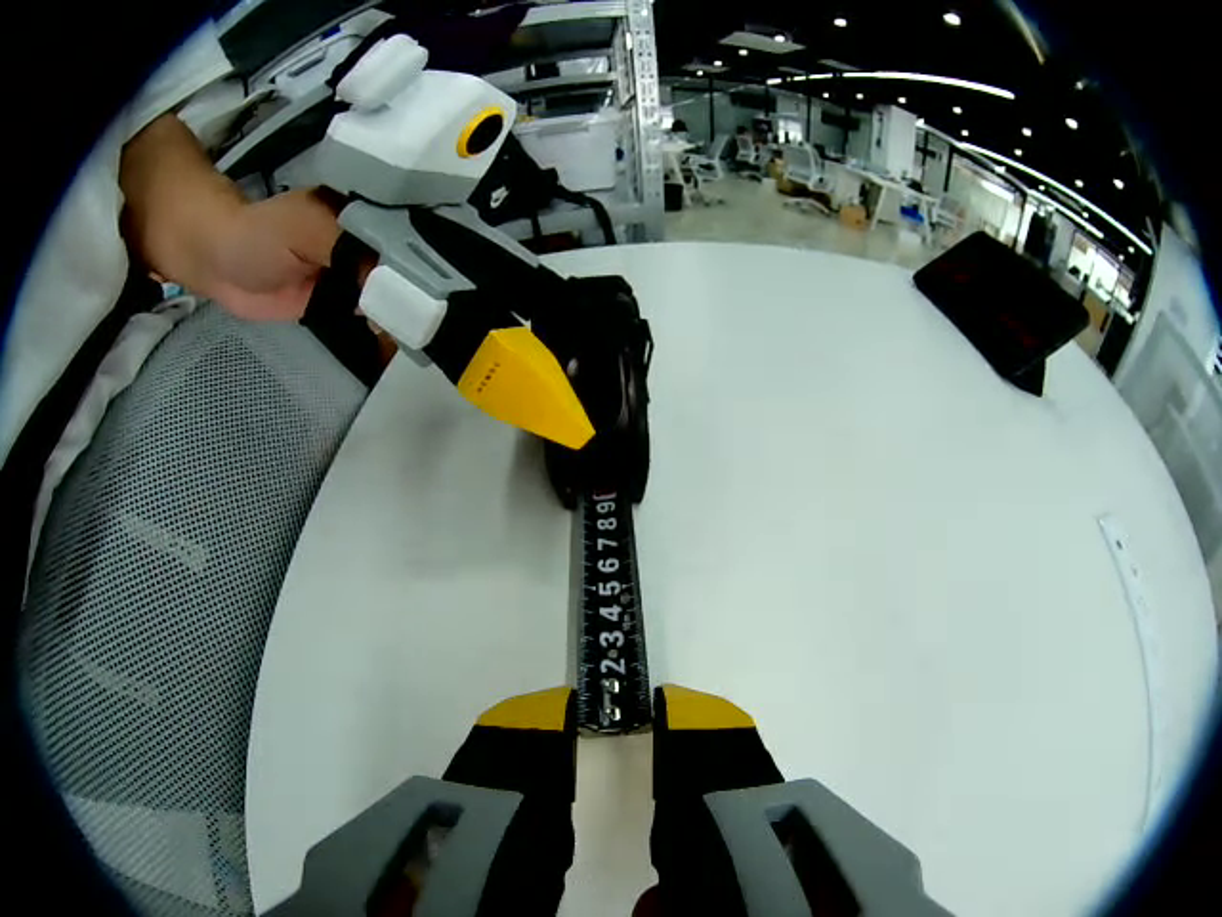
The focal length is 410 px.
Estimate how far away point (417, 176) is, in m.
0.121
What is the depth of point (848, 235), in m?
2.498
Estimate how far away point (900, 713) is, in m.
0.115
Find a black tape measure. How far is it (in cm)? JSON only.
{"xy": [613, 667], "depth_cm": 11.9}
